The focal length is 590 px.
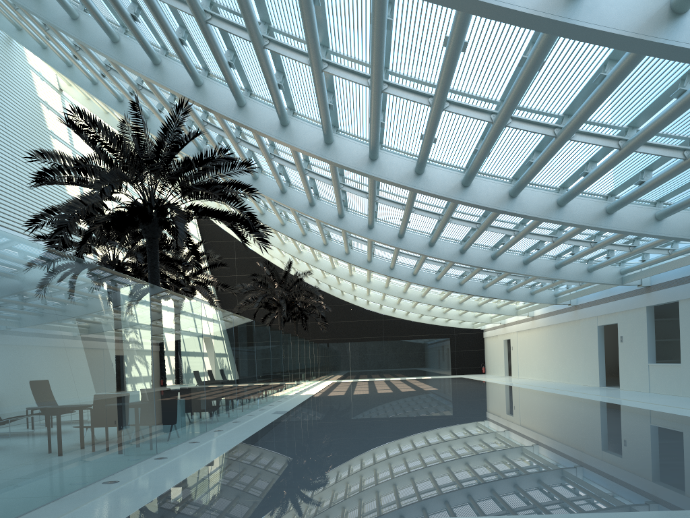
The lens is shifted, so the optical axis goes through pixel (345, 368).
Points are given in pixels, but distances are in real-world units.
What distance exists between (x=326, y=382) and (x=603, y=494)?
34385 millimetres

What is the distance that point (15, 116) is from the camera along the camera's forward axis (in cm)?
1981

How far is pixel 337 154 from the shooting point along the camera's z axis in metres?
11.7

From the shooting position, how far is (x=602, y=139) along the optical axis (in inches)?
342

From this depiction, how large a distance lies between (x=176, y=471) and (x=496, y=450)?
14.6 ft

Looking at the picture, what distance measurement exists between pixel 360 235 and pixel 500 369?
73.2ft

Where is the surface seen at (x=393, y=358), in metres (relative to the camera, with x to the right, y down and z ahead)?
(3.39, -0.70, 41.29)

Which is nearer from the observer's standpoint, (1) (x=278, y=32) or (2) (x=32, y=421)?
(2) (x=32, y=421)

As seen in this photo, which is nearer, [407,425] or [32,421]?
[32,421]

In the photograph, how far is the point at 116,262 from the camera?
17207 millimetres

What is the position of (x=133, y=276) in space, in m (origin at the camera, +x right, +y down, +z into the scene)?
(-6.57, -2.86, 18.22)

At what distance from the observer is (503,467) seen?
7152 millimetres

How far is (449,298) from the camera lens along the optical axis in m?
29.8

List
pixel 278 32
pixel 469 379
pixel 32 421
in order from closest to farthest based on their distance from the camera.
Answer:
1. pixel 32 421
2. pixel 278 32
3. pixel 469 379

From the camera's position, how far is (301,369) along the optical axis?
97.9 ft

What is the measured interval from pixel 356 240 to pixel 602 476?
51.9ft

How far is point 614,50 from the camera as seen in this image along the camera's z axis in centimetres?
689

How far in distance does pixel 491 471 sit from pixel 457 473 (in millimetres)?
398

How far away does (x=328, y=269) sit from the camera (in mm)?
30004

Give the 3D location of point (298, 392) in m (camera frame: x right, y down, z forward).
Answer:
(-2.12, 1.09, 26.93)

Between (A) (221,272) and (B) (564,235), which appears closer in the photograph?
(B) (564,235)

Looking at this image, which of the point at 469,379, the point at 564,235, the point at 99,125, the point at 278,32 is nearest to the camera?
the point at 278,32

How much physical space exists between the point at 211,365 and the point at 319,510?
7603mm
